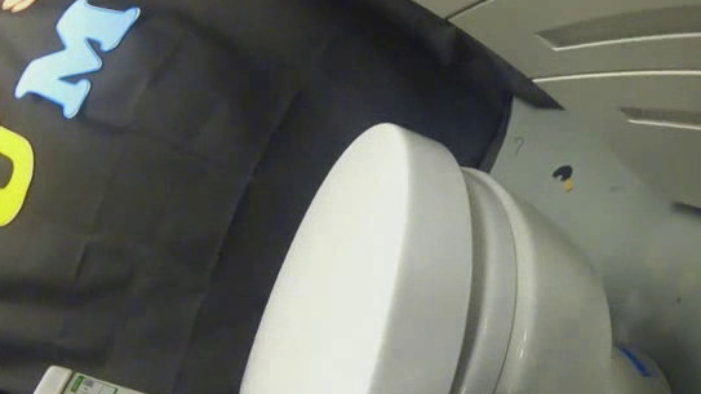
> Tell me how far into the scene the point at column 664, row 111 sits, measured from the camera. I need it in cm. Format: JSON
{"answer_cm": 26.9}
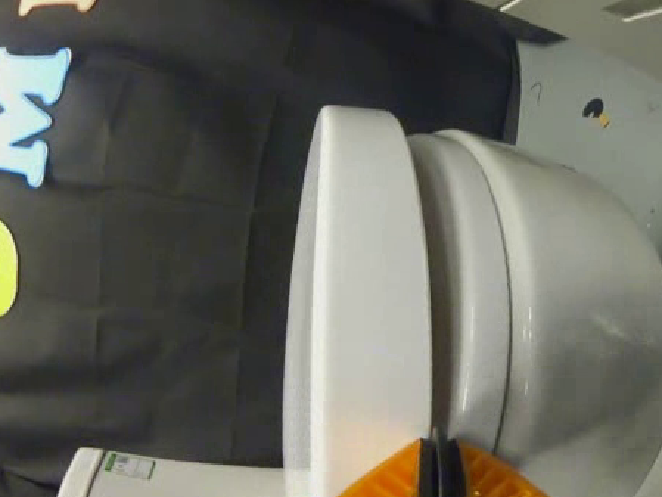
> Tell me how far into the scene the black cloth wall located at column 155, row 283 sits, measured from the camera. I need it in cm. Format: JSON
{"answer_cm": 102.8}
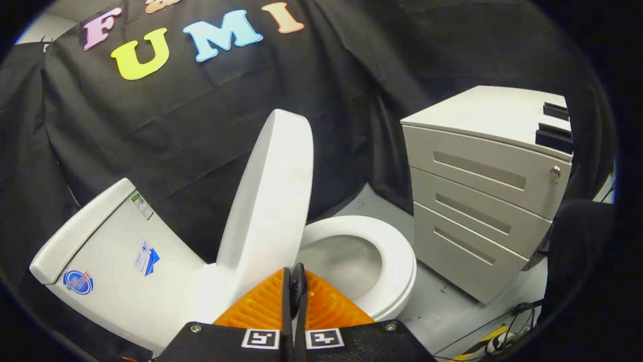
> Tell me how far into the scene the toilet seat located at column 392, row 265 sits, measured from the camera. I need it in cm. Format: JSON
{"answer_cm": 31.0}
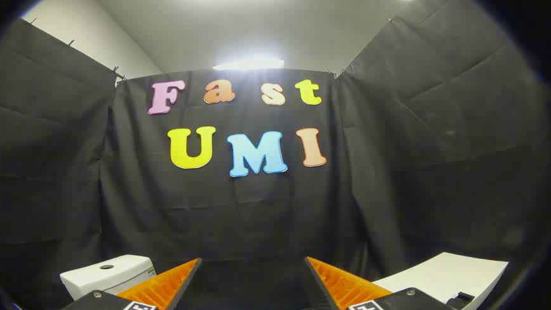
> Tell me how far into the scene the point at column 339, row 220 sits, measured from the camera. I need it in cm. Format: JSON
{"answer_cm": 117.2}
